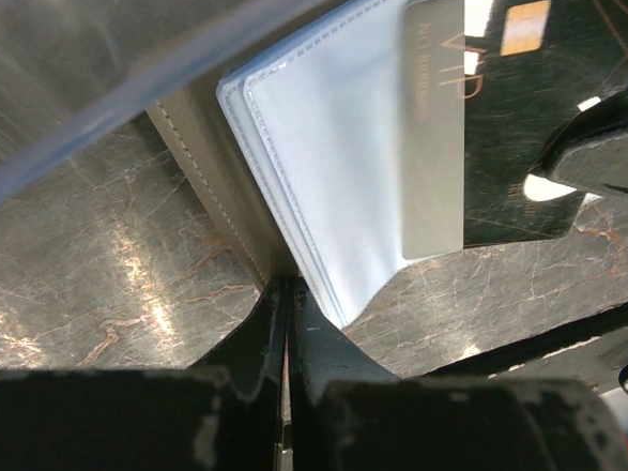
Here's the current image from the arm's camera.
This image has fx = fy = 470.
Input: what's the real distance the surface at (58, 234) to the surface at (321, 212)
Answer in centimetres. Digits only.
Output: 6.5
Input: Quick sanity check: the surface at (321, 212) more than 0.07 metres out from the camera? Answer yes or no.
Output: yes
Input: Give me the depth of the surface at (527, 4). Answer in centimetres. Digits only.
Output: 10.1
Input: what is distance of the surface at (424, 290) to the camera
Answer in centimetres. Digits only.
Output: 18.9
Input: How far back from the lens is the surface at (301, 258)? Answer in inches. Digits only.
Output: 4.6
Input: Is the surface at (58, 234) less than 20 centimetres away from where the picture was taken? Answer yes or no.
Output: yes
